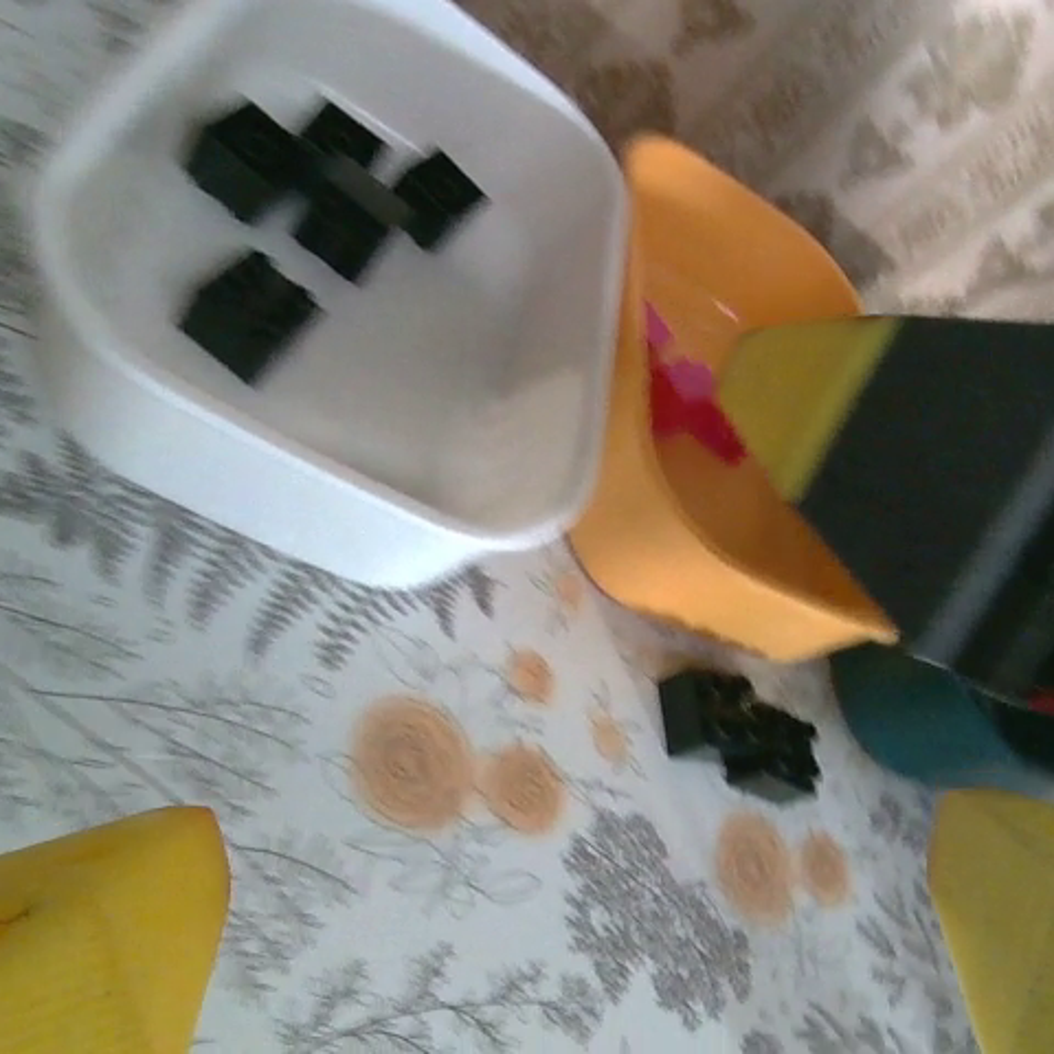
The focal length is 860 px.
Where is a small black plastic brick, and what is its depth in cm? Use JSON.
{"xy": [249, 312], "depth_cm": 27.0}
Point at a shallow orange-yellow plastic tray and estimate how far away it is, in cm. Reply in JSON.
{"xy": [688, 536], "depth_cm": 28.4}
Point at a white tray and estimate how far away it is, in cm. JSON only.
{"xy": [424, 433], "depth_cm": 31.7}
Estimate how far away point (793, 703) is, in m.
0.383
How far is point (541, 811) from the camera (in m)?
0.278
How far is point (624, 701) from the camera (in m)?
0.321
